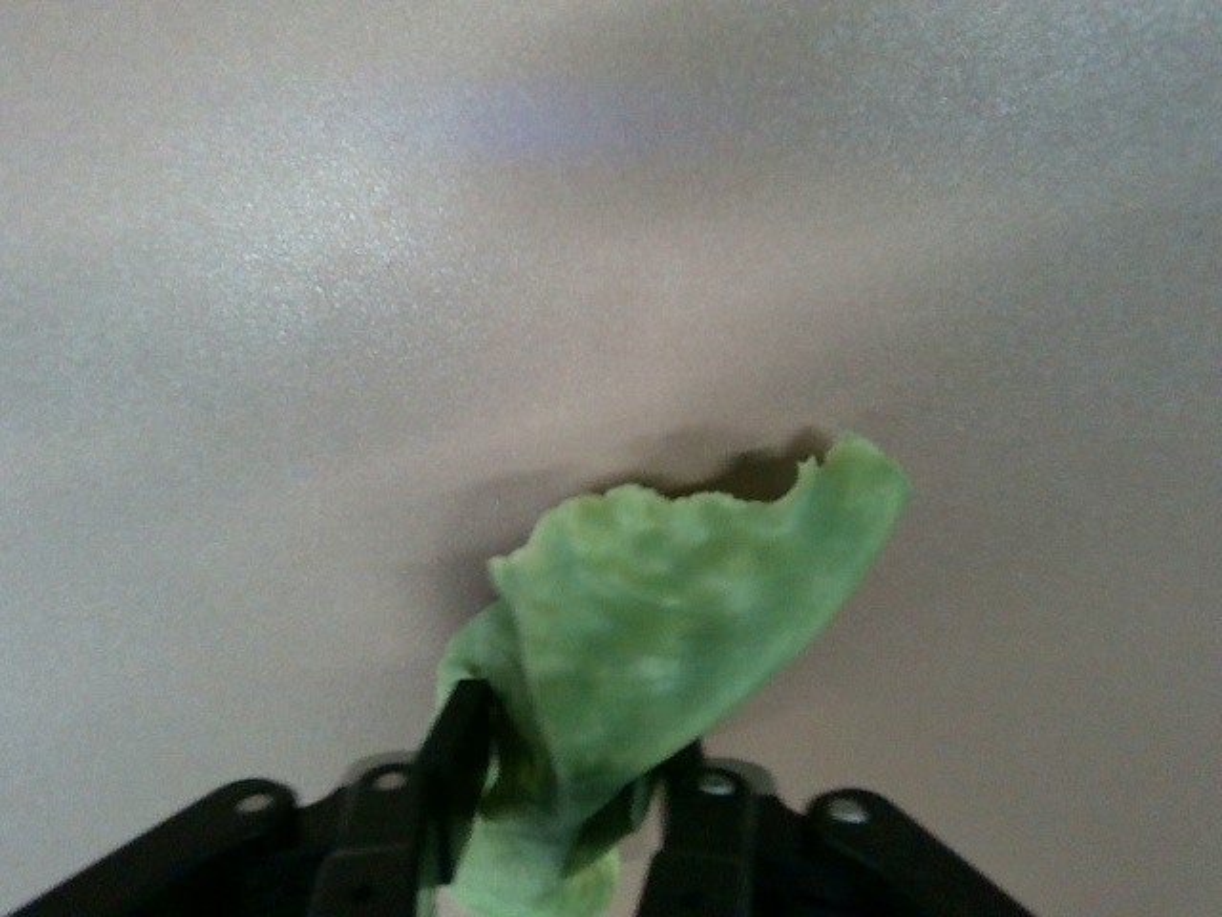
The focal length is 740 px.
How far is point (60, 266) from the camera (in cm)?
13.0
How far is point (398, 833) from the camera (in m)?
0.097
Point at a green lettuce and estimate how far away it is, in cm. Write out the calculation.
Position in the image: (646, 610)
Edges: (512, 554), (722, 717)
Size in pixels = sqrt((722 - 512)**2 + (717 - 554)**2) = 266 px
Physical size ~ 4.8 cm
Distance = focal length * physical size / size in pixels = 740 * 4.8 / 266 = 13.4 cm
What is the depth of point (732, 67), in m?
0.116
